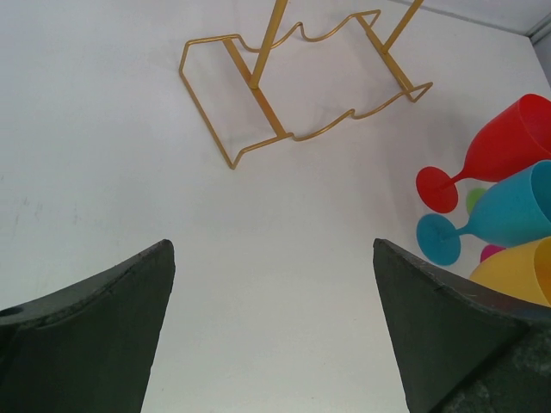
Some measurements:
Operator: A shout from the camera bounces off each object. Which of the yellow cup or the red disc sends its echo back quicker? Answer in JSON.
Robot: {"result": "the yellow cup"}
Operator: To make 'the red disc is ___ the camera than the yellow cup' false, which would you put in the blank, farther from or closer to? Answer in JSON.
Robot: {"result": "closer to"}
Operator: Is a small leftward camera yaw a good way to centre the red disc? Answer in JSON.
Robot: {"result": "no"}
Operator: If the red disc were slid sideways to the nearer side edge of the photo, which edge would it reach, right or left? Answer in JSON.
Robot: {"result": "right"}
